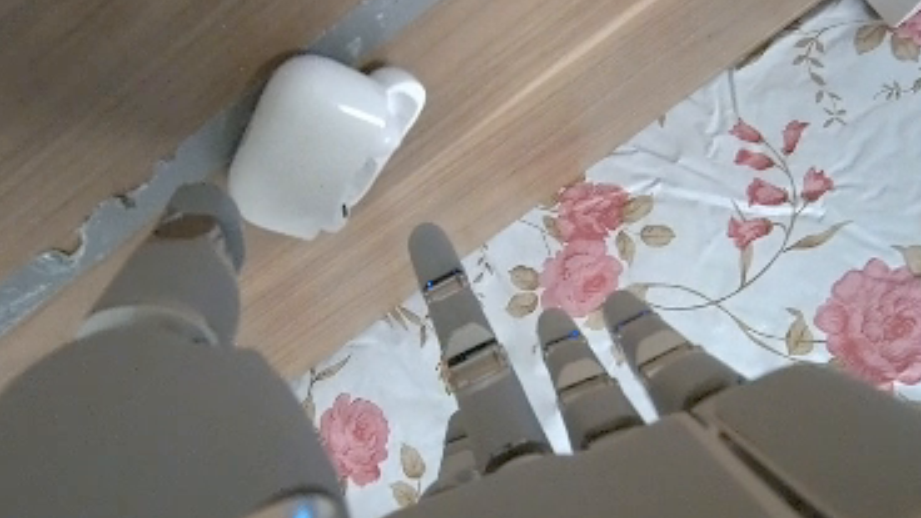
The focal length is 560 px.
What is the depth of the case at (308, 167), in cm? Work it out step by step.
Actual size ~ 5.3 cm
Edge pixels: (277, 231), (357, 70)
Apparent size = sqrt((357 - 277)**2 + (231 - 70)**2) = 180 px
Depth = focal length * actual size / apparent size = 560 * 5.3 / 180 = 16.5 cm
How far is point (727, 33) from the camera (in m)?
0.345
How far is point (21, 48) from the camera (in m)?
0.112
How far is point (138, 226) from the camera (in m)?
0.177
